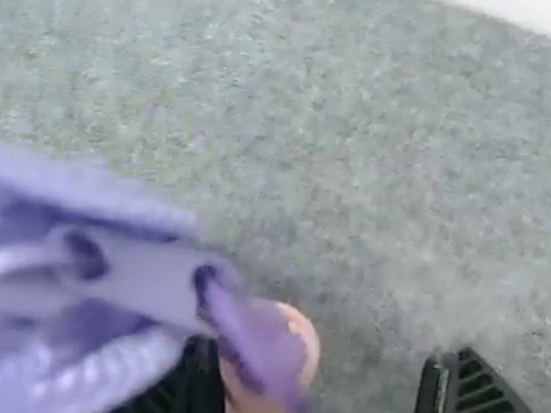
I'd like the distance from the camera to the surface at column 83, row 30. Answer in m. 0.333 metres.
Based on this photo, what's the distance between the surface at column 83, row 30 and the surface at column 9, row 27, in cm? 3.7 centimetres.
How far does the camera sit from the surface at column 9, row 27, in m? 0.331 metres.
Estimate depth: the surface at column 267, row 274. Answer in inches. 9.8 inches.
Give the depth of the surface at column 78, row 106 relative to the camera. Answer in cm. 30.0 centimetres.
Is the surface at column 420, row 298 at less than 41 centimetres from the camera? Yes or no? Yes.
